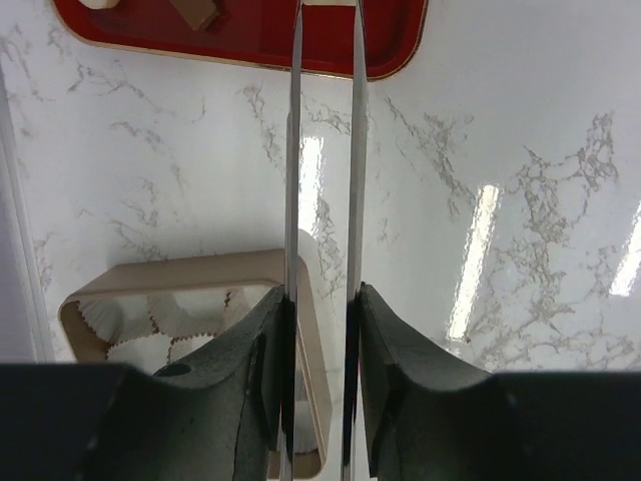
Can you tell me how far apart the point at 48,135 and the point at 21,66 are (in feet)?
0.17

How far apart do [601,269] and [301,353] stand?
23.2 cm

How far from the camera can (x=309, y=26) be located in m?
0.26

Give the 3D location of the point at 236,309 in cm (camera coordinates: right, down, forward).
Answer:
(-7.2, 5.4, 31.4)

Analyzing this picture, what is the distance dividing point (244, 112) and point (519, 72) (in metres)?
0.19

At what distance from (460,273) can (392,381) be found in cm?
25.3

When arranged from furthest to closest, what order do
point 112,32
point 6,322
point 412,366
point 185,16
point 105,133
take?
point 6,322 → point 105,133 → point 112,32 → point 185,16 → point 412,366

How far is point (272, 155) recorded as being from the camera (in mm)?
290

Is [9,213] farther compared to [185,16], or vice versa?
[9,213]

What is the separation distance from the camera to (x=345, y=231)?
0.30 meters

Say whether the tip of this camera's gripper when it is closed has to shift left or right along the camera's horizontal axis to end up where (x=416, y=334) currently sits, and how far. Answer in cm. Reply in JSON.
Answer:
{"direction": "right", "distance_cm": 2.3}

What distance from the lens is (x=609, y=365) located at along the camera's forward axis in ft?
1.04

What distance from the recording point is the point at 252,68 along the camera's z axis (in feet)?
0.89

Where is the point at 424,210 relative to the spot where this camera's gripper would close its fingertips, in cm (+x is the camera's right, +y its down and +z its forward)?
(7.4, -4.2, 14.2)

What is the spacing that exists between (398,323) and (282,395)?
0.04m

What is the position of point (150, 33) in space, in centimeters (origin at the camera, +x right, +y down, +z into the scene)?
(-12.1, -14.4, 26.8)

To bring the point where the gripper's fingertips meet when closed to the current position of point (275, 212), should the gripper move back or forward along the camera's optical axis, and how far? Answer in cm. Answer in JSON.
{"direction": "forward", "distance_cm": 15.6}

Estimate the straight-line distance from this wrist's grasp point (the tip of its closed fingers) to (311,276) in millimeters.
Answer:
172

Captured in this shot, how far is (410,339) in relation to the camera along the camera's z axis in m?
0.09

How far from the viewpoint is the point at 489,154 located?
272 millimetres

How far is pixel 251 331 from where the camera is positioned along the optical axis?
9.6cm

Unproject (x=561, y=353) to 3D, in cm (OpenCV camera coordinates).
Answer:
(19.2, 9.1, 31.8)

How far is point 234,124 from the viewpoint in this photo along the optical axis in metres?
0.28

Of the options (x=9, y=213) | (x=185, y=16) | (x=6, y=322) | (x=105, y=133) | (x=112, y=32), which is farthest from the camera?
(x=6, y=322)

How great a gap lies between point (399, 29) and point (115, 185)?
24.3 cm

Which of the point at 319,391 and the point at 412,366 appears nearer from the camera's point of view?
the point at 412,366
